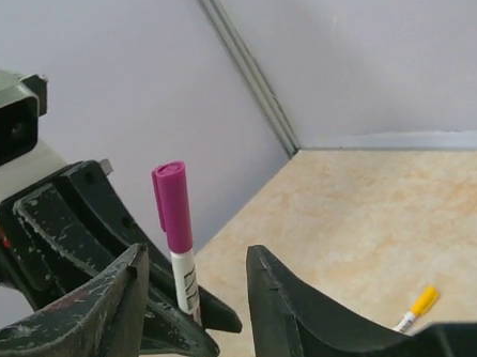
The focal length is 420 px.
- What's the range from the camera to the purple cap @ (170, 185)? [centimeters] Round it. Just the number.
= 17
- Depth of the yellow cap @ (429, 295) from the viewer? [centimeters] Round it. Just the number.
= 48
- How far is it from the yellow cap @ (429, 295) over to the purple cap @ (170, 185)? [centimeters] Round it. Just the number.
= 43
